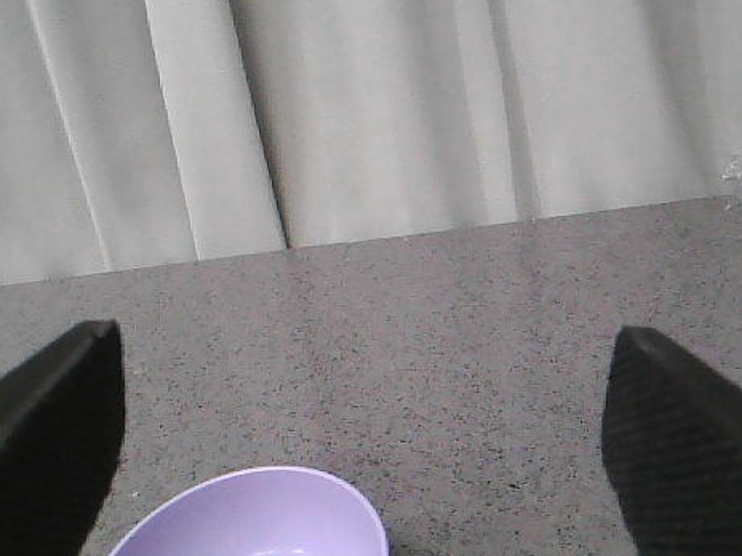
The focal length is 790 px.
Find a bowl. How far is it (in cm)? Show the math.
Pixel: (247, 536)
Edge pixels: (131, 529), (384, 529)
Apparent size = 384 - 131 = 253 px
True size ≈ 12.4 cm
Depth = focal length * true size / apparent size = 790 * 12.4 / 253 = 38.7 cm
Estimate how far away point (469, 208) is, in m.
0.788
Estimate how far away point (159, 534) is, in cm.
38.8
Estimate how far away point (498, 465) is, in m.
0.462
